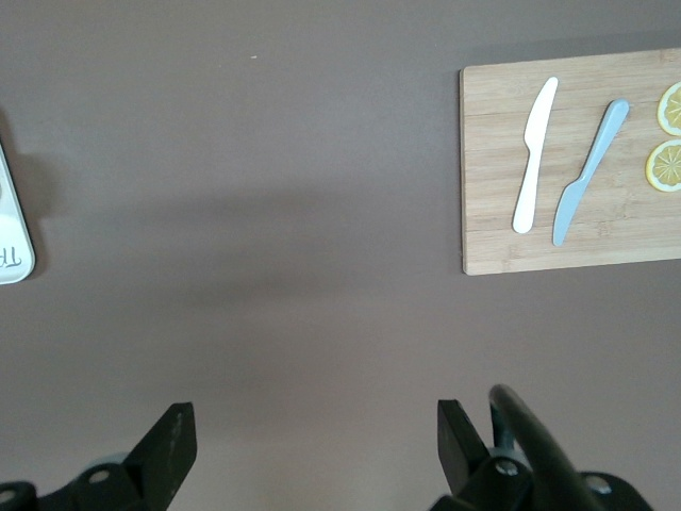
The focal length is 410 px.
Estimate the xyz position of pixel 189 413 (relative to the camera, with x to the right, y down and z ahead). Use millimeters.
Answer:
(-55, 56, 146)

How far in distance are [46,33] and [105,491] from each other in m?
0.534

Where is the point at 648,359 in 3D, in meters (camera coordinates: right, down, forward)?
(0.407, 0.136, 0.543)

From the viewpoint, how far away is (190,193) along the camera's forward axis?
1.603ft

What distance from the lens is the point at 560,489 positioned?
0.280 ft

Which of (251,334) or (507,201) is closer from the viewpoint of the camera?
(507,201)

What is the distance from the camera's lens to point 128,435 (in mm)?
562

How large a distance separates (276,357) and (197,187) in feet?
0.769

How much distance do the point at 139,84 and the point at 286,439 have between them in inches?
18.97

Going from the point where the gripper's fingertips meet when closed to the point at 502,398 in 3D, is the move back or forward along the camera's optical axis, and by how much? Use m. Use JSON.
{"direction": "back", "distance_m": 0.054}

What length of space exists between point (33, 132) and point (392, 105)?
1.359 feet

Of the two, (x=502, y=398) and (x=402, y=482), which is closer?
(x=502, y=398)

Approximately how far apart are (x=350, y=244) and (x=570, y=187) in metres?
0.267

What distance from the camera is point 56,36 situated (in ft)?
1.473

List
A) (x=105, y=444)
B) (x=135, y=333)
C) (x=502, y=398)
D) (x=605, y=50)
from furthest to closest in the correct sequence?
(x=105, y=444)
(x=135, y=333)
(x=605, y=50)
(x=502, y=398)

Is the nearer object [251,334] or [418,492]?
[251,334]

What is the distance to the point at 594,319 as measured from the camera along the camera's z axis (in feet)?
1.738

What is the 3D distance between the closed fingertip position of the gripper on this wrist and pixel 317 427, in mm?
434

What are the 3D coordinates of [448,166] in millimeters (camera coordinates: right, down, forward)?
(124, -107, 485)

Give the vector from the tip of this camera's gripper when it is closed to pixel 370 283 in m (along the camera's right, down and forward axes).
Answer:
(0.045, -0.027, 0.352)

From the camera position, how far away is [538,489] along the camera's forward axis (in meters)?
0.092

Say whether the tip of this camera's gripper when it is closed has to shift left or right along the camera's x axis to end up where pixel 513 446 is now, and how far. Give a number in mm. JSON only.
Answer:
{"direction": "right", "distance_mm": 56}

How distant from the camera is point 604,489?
0.092 metres

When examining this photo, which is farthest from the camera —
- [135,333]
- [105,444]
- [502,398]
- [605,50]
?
[105,444]

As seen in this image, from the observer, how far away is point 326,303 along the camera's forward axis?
52.1 cm

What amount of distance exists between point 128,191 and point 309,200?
216 millimetres

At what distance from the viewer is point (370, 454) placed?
1.876 ft
